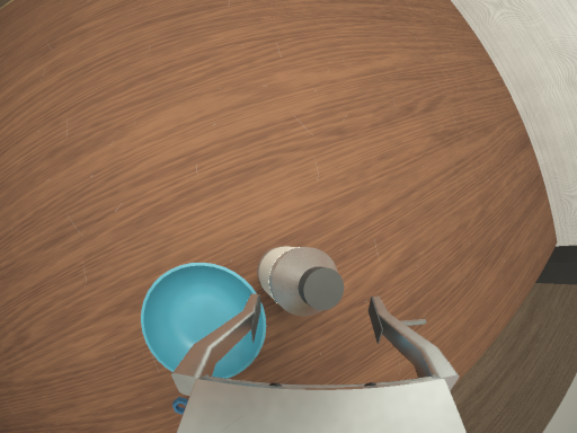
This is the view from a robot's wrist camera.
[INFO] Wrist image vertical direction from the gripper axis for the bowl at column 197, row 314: Down
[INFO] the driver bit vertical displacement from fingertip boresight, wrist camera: Down by 0.15 meters
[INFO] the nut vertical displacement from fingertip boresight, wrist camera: Down by 0.20 meters
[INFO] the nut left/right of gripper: Left
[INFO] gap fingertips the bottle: 0.04 meters
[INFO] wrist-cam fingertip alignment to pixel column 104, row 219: Left by 0.23 meters / up by 0.01 meters
